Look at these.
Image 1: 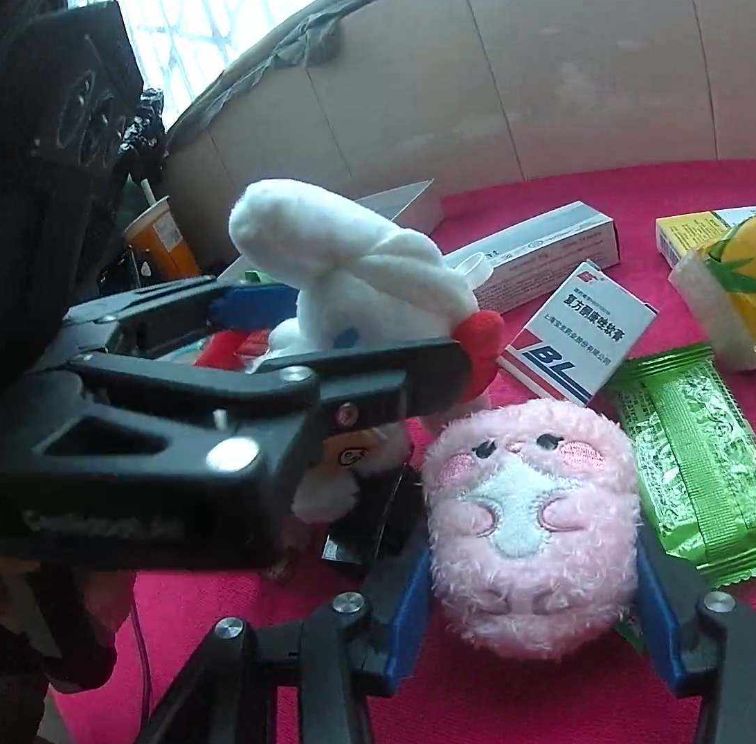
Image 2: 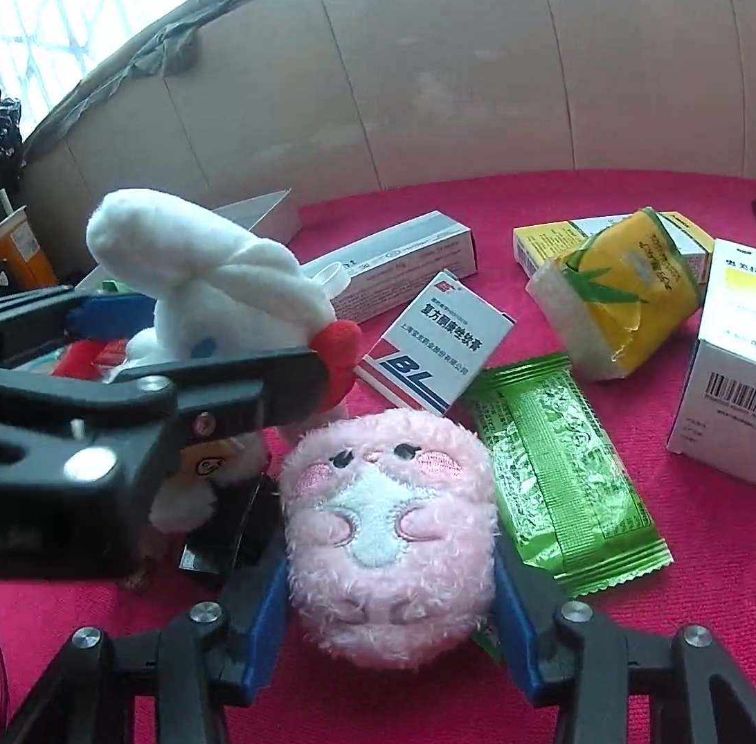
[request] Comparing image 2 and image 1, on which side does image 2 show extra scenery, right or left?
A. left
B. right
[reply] B
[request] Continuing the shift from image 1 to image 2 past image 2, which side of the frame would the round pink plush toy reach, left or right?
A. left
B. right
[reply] A
